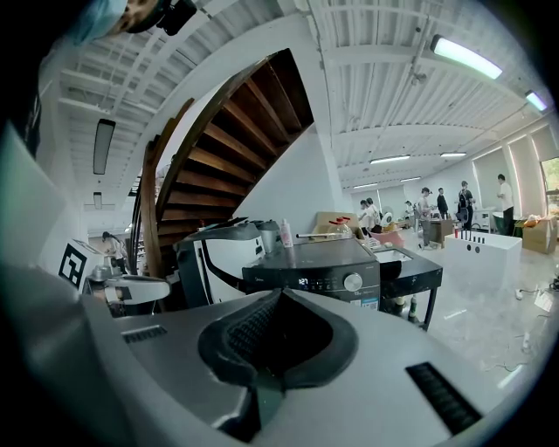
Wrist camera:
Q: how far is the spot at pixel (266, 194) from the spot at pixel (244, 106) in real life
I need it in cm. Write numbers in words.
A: One hundred twenty-seven centimetres.
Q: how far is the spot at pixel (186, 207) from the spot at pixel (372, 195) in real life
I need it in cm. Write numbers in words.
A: Six hundred twenty-seven centimetres.
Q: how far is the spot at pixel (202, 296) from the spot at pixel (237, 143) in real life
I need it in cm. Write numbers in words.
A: One hundred fifty-eight centimetres.
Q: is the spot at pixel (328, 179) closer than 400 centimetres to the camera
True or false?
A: True.
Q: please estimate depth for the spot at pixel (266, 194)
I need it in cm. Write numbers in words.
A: Two hundred eleven centimetres.
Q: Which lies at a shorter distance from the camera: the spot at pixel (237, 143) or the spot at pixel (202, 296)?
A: The spot at pixel (202, 296).
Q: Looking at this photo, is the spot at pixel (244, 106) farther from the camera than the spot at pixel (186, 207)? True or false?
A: False.
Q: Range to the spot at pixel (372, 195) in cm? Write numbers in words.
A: Four hundred ninety-four centimetres.
